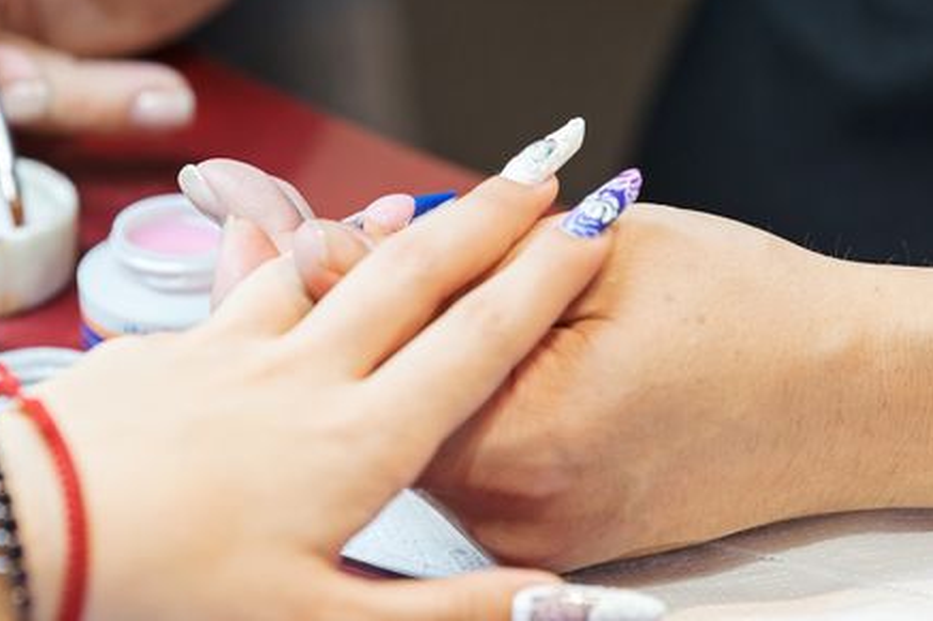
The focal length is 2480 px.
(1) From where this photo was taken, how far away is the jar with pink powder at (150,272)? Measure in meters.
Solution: It's roughly 0.580 meters from the lens.
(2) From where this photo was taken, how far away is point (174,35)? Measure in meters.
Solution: It's roughly 0.736 meters from the lens.
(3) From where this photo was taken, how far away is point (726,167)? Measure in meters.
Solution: It's roughly 0.783 meters from the lens.
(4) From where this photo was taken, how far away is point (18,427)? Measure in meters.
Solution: It's roughly 0.463 meters from the lens.
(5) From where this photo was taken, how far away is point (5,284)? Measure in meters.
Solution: It's roughly 0.606 meters from the lens.
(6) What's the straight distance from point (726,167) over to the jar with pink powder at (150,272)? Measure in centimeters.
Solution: The distance is about 26.2 centimeters.
